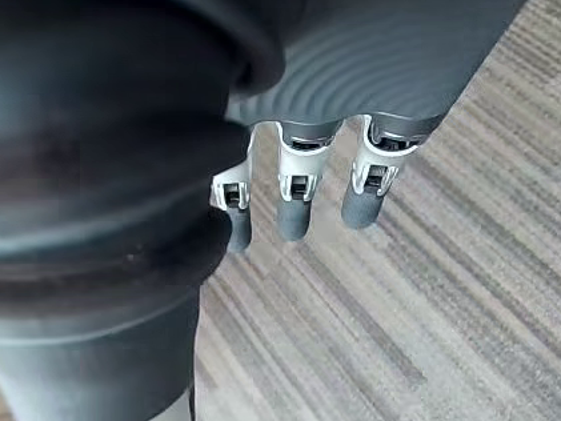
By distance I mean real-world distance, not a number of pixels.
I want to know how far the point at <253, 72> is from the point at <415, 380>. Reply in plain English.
Straight line: 598 mm.
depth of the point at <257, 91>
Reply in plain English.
76 mm or so.
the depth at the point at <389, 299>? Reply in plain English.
Estimated at 602 mm.
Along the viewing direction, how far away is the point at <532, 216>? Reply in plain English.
Its depth is about 537 mm.
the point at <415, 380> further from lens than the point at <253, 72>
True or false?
true
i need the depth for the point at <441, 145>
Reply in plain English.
That's 597 mm.
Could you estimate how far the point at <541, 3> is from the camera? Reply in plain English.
I'd estimate 565 mm.
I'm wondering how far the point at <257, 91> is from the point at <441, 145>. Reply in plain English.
Straight line: 571 mm.
